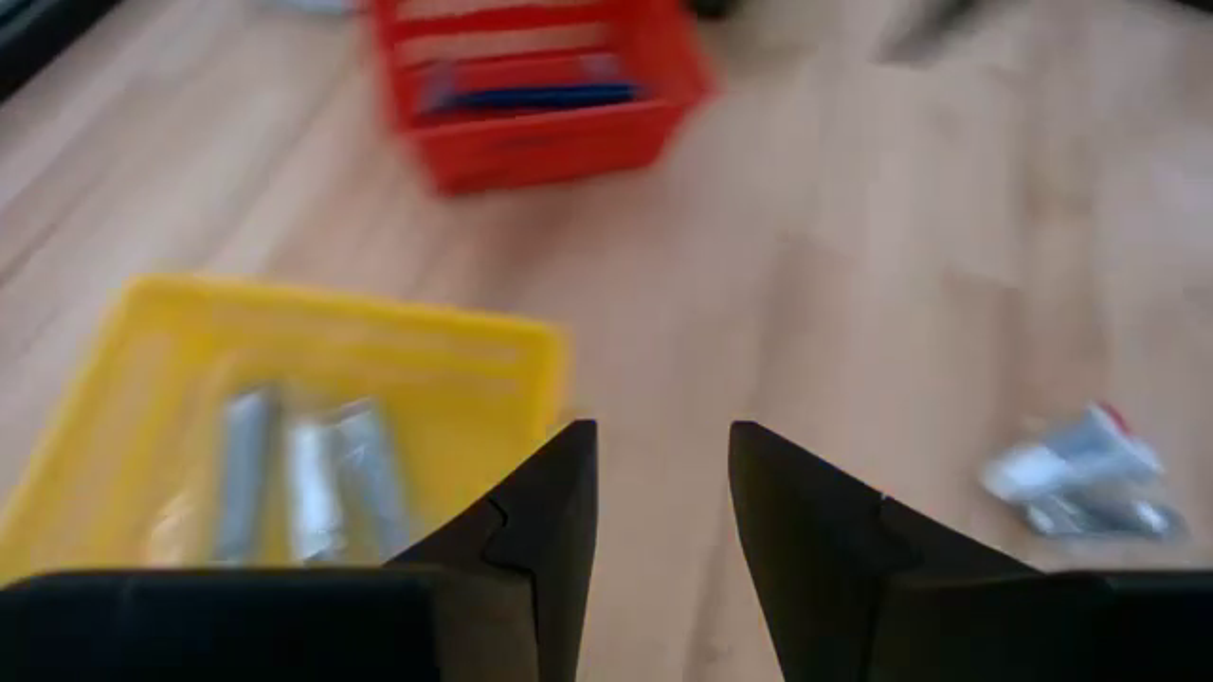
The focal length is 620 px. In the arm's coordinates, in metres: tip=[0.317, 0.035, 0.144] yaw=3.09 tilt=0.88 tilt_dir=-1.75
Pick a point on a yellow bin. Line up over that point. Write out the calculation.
Yellow bin: at (203, 338)
Where the gripper would land: (581, 586)
Error right in the picture ≈ -0.148 m
Error up in the picture ≈ 0.080 m
Picture right, in the arm's axes = (cos(yaw), sin(yaw)) = (cos(3.09), sin(3.09)) = (-0.999, 0.052)
Picture up, in the arm's axes = (-sin(yaw), cos(yaw)) = (-0.052, -0.999)
Move = error right · picture right + error up · picture up = -0.148 · (-0.999, 0.052) + 0.080 · (-0.052, -0.999) = (0.144, -0.088) m
Goal = tip + move = (0.317, 0.035) + (0.144, -0.088) = (0.461, -0.053) m
Length of the move = √(0.144² + (-0.088)²) = 0.169 m
Already lined up (within 0.02 m)? 0.169 ≥ 0.02, so no
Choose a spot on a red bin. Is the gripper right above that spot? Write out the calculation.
Red bin: at (478, 44)
Where the gripper would land: (581, 586)
Error right in the picture ≈ -0.067 m
Error up in the picture ≈ 0.279 m
Picture right, in the arm's axes = (cos(yaw), sin(yaw)) = (cos(3.09), sin(3.09)) = (-0.999, 0.052)
Picture up, in the arm's axes = (-sin(yaw), cos(yaw)) = (-0.052, -0.999)
Move = error right · picture right + error up · picture up = -0.067 · (-0.999, 0.052) + 0.279 · (-0.052, -0.999) = (0.052, -0.282) m
Goal = tip + move = (0.317, 0.035) + (0.052, -0.282) = (0.369, -0.247) m
Length of the move = √(0.052² + (-0.282)²) = 0.287 m
Lined up (within 0.02 m)? 0.287 ≥ 0.02, so no
